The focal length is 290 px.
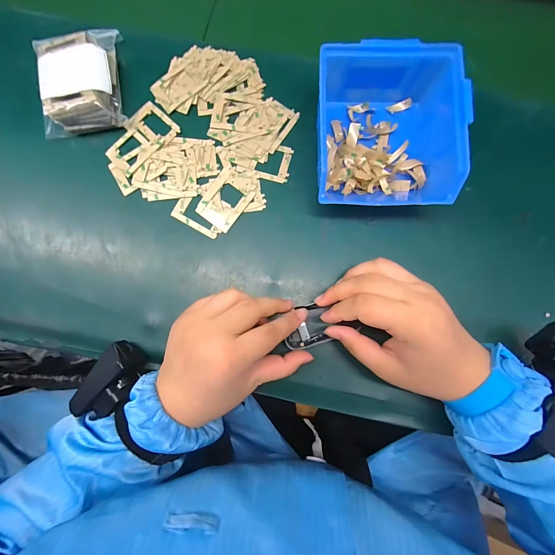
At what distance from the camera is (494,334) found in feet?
0.979

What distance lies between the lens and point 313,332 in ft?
0.929

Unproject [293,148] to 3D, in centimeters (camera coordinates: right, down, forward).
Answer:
(1.7, -13.6, 30.7)

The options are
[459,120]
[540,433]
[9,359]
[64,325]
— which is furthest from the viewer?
[9,359]

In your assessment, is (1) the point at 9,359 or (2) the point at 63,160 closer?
(2) the point at 63,160

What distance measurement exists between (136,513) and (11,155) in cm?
36.8

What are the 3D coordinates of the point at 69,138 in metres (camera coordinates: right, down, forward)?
(-0.223, -0.150, 0.315)

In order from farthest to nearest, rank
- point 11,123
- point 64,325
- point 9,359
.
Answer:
point 9,359 → point 11,123 → point 64,325

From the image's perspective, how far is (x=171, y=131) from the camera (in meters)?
0.308

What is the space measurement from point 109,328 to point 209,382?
0.138m

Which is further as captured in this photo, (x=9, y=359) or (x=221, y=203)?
(x=9, y=359)

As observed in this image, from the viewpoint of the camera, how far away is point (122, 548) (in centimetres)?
16.8

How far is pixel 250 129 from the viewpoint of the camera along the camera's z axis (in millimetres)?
307

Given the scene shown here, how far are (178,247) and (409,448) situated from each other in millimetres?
379

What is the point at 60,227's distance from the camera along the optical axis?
301mm

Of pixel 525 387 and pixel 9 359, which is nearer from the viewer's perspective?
pixel 525 387

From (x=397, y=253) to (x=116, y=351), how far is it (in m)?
0.286

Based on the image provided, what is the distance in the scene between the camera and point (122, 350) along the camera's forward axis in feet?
0.859

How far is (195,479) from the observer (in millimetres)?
222

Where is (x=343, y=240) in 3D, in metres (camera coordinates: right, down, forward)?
(0.067, -0.037, 0.297)

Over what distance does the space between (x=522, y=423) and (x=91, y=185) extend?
17.01 inches

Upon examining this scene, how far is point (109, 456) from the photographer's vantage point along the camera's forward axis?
23.5 centimetres

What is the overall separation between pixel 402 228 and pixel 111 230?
301 mm
